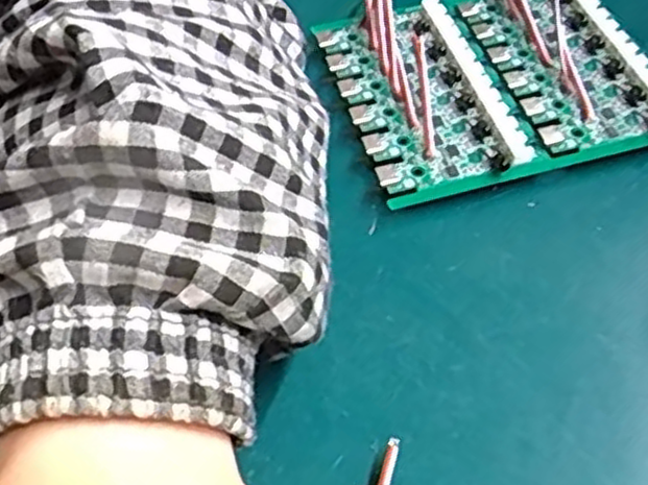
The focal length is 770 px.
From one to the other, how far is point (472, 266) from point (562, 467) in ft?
0.239

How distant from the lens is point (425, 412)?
9.00 inches

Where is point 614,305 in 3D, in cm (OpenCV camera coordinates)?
(9.4, 2.0, 24.5)

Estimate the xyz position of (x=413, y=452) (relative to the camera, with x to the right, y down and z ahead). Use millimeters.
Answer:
(26, 61, 221)

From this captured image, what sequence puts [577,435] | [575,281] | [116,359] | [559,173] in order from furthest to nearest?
[559,173] → [575,281] → [577,435] → [116,359]

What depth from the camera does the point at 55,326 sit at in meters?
0.177

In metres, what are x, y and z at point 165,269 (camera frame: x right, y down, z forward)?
(-0.036, 0.006, 0.177)

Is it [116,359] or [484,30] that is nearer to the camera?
[116,359]

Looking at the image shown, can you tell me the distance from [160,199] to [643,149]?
18.0cm

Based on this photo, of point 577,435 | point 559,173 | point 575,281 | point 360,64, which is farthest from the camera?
point 360,64

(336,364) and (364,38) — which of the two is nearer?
(336,364)

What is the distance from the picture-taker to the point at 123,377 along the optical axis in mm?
172

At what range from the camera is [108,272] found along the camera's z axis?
0.578 ft

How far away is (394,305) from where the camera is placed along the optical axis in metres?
0.250

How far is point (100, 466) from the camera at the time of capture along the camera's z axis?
16.0 cm

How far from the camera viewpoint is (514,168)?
0.875 ft

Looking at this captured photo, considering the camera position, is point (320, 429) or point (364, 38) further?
point (364, 38)

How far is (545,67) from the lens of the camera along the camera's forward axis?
301 millimetres

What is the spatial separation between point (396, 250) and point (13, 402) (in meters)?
0.136

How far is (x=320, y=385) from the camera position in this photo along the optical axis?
236mm

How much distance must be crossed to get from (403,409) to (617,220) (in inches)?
4.09

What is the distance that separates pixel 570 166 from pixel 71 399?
7.54 inches
